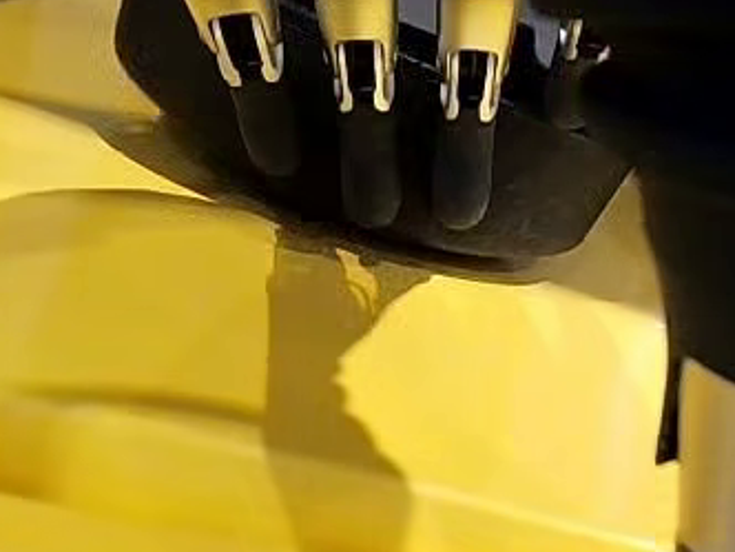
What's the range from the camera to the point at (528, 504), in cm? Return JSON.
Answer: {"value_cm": 9.9}
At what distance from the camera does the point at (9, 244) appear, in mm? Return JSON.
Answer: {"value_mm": 113}
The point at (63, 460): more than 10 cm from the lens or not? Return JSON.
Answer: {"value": false}
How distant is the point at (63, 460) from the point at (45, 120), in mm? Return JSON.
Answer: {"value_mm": 104}
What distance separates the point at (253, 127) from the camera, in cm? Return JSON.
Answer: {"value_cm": 15.6}
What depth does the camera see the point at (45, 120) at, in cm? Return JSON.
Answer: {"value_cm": 16.3}
